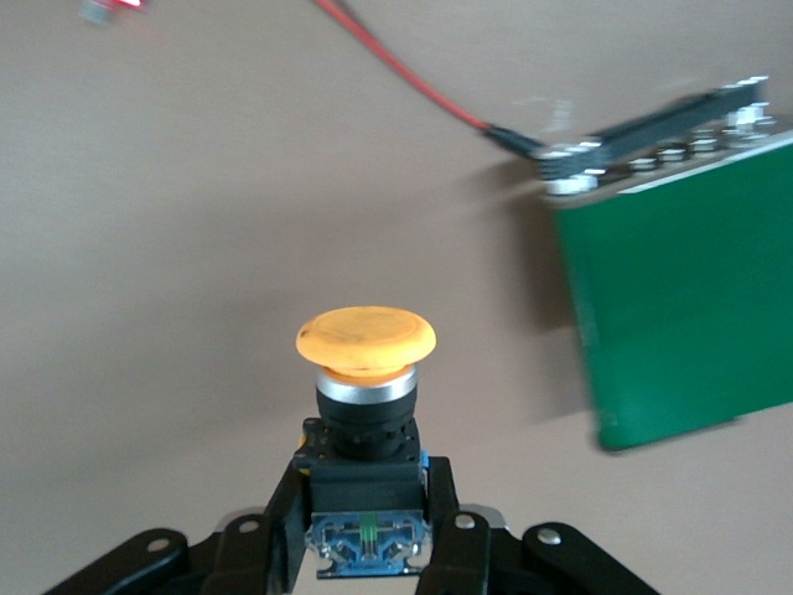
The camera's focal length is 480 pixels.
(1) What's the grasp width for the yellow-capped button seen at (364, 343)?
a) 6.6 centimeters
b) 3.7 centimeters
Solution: b)
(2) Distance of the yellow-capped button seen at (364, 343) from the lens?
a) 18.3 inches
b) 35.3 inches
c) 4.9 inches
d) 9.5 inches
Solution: c)
